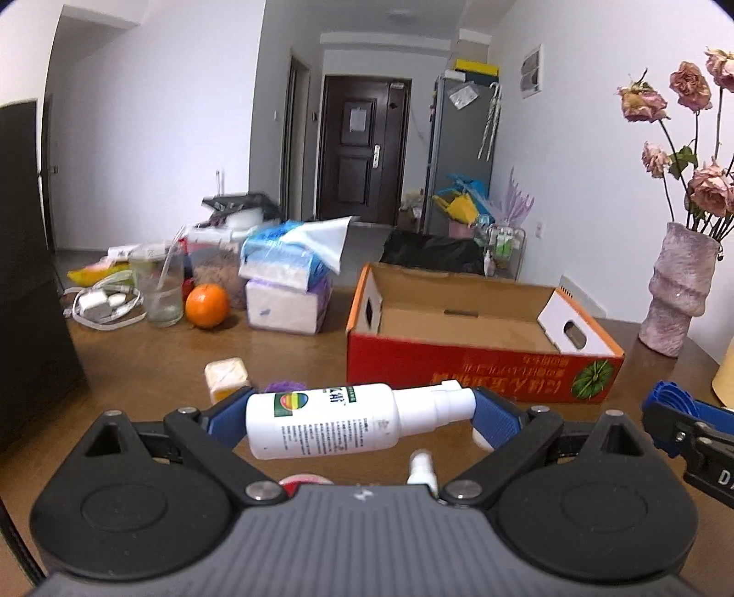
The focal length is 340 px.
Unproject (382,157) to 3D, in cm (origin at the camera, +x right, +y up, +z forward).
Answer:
(22.6, 202.3, 436.7)

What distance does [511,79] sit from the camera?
2116 mm

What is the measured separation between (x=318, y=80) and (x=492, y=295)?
4475 mm

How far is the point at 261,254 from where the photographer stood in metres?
0.43

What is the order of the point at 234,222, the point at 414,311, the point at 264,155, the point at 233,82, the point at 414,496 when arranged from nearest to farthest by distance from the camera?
the point at 414,496 < the point at 234,222 < the point at 414,311 < the point at 233,82 < the point at 264,155

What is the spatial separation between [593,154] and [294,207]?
10.738 feet

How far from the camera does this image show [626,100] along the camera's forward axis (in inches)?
10.97

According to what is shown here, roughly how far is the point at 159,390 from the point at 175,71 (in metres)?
3.07

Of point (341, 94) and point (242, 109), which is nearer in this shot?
point (242, 109)

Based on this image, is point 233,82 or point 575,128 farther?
point 233,82

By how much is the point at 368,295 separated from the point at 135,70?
342.4cm

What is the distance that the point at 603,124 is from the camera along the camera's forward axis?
1022 mm

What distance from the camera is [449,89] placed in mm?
2471

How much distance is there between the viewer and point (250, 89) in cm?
217.9

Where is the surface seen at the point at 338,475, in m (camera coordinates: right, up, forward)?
(-0.022, -0.138, 0.257)

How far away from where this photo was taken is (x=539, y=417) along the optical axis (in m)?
0.09

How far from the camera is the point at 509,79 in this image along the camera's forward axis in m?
2.14

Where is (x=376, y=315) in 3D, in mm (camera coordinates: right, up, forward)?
(16, -13, 490)

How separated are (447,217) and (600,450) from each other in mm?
2955

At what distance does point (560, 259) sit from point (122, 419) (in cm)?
174.7

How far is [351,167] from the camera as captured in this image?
4.45 m

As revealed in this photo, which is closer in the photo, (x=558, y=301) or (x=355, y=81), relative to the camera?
(x=558, y=301)

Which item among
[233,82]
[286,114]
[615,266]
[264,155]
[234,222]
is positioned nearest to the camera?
[234,222]
